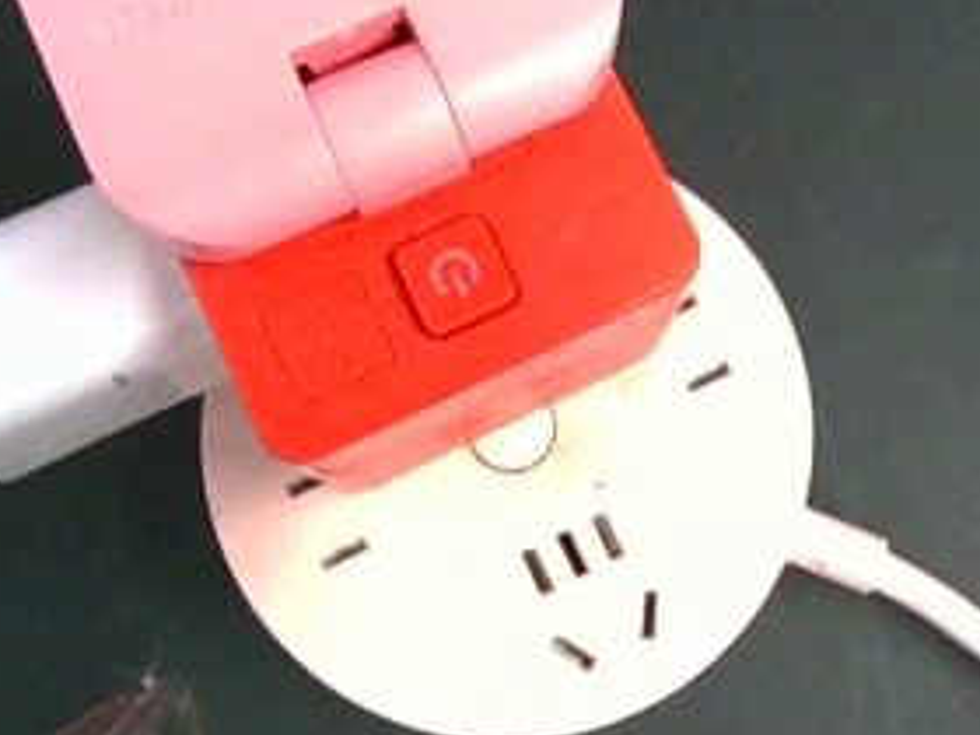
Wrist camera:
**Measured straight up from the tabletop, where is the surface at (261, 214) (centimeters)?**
10.1 cm

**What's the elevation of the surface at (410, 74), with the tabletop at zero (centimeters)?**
10.3 cm

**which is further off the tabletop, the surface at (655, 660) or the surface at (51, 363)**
The surface at (51, 363)

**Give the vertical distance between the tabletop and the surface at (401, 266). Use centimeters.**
9.1 cm

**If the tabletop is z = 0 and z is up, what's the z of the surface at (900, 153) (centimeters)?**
0.0 cm

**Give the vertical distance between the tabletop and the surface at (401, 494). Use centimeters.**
2.9 cm

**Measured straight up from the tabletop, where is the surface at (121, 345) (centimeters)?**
7.3 cm

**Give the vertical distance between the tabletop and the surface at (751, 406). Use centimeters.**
3.0 cm

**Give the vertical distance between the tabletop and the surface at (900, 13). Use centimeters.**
0.0 cm

